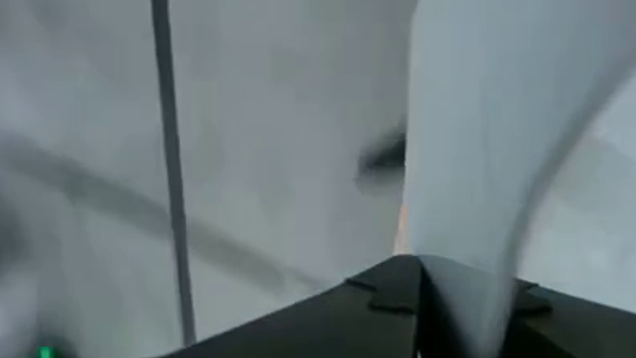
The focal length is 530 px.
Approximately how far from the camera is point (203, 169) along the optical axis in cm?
49.6

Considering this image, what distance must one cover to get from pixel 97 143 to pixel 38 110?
0.104 metres

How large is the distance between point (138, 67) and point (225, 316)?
263mm

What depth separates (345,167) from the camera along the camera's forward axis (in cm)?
39.4

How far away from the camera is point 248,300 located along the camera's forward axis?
0.527 metres

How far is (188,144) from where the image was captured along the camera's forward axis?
49.6 cm

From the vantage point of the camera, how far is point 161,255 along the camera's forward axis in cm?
59.1

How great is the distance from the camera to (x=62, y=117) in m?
0.609

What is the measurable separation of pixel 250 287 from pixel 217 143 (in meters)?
0.145

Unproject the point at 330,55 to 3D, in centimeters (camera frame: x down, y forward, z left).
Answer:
(-8.5, 36.7, -1.0)

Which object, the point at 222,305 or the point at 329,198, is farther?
the point at 222,305

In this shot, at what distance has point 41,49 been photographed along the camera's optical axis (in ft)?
1.914

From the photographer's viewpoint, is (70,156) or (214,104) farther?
(70,156)

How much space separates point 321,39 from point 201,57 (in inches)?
4.91

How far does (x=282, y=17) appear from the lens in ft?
1.249

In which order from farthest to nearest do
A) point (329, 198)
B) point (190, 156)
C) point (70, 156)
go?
1. point (70, 156)
2. point (190, 156)
3. point (329, 198)

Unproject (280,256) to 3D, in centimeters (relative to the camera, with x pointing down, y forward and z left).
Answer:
(7.0, 47.4, 3.2)
